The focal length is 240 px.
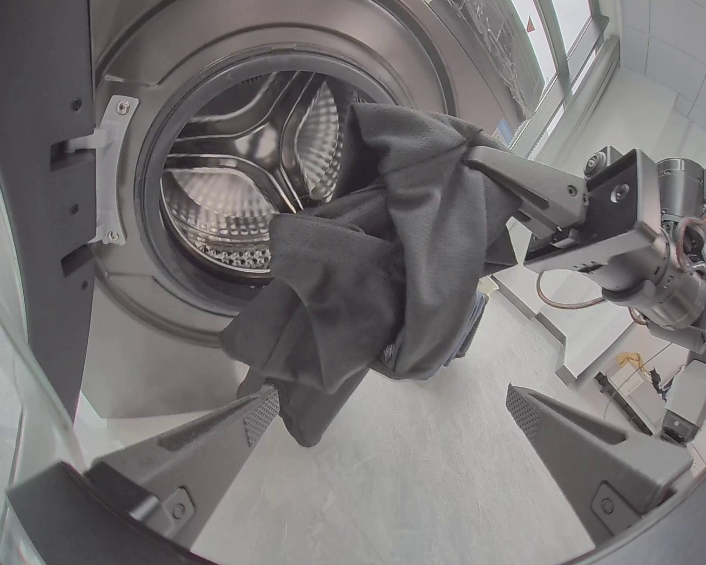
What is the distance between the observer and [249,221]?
547 mm

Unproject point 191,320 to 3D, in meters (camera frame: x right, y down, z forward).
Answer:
(-0.215, 0.051, 0.292)

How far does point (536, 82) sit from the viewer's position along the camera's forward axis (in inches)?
9.73

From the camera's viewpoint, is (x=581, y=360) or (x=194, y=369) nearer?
(x=194, y=369)

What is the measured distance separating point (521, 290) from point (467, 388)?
1.557m

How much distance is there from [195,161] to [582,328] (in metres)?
2.555

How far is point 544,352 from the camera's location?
1532 mm

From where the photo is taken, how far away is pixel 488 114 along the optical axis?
268mm

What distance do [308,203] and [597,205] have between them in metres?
0.593

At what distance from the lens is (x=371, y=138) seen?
10.7 cm

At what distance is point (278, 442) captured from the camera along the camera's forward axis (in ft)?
1.542

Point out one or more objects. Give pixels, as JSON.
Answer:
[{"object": "cloth", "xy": [379, 268]}]

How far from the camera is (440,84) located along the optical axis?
0.705 ft

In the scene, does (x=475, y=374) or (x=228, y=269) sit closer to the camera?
(x=228, y=269)

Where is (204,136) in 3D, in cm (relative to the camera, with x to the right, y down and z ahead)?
(-28.7, -26.6, 37.4)

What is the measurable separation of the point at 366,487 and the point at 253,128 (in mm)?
787

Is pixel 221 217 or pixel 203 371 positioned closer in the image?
pixel 203 371

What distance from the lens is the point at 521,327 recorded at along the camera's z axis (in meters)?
1.697
